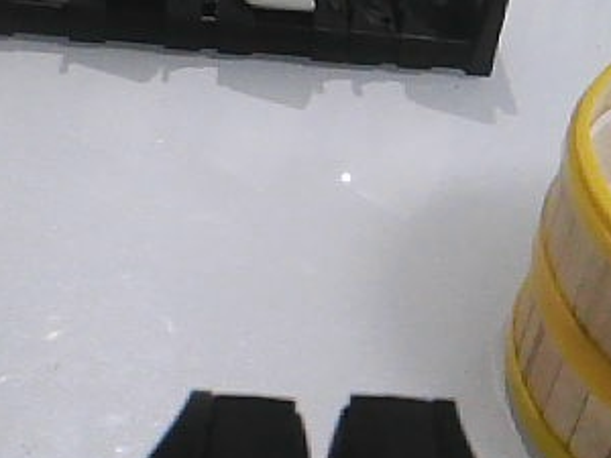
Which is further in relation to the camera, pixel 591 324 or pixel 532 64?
pixel 532 64

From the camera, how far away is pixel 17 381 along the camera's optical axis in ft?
1.403

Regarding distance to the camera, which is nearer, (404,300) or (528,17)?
(404,300)

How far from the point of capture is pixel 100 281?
48.0 centimetres

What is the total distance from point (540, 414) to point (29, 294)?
0.782 feet

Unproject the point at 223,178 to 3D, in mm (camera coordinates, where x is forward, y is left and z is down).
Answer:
(553, 46, -28)

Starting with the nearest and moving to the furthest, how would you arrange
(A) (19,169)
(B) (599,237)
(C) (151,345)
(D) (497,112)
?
(B) (599,237) < (C) (151,345) < (A) (19,169) < (D) (497,112)

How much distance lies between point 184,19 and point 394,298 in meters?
0.254

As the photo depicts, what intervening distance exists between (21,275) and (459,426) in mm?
398

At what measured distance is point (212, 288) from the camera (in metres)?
0.484

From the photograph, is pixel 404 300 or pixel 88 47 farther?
pixel 88 47

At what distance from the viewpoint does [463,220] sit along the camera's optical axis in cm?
54.4

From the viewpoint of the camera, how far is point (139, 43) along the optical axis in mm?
654

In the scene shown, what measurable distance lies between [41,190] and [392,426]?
448 millimetres

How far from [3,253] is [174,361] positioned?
108 mm

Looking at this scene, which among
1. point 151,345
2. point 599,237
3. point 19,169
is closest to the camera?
point 599,237

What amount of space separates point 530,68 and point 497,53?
26 mm

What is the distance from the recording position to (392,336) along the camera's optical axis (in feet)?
1.544

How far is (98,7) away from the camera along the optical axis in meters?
0.638

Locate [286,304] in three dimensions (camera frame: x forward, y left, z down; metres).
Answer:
(0.480, 0.009, 0.036)

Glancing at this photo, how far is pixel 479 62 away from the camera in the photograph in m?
0.661

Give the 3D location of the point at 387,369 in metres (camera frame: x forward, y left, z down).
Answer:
(0.454, -0.038, 0.064)

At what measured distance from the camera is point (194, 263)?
49.7 cm
